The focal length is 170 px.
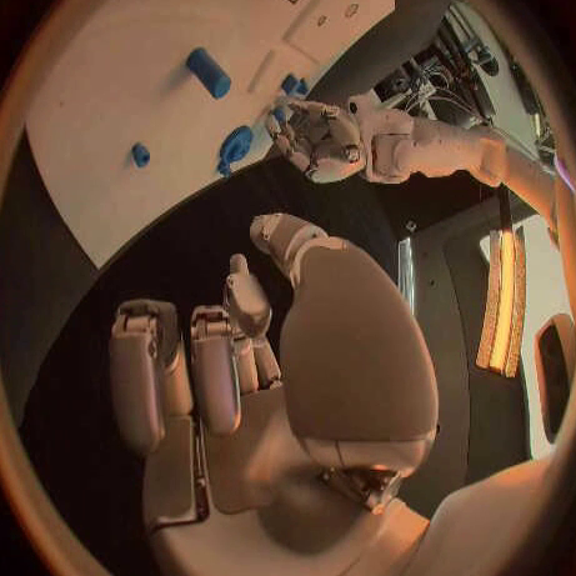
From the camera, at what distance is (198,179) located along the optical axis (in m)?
0.228

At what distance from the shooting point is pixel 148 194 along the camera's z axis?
0.150 m

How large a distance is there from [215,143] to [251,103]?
0.220ft

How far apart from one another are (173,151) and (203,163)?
0.072 meters

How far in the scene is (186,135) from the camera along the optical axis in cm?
13.6

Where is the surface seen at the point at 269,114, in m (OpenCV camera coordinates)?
(-0.031, -0.235, 0.226)

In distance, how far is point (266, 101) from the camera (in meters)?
0.190

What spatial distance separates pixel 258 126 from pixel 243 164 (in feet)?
0.333

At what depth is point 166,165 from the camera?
145 millimetres

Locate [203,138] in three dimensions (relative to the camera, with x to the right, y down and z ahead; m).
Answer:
(-0.105, -0.150, 0.161)

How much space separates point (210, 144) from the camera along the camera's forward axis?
18.3cm

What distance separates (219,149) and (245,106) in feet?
0.220

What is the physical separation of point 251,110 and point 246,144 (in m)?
0.050

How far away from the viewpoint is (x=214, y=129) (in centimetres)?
16.5

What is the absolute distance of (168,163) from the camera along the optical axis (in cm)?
14.4

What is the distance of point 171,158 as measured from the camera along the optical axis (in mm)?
143

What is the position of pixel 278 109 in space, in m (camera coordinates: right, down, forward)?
(-0.015, -0.227, 0.209)
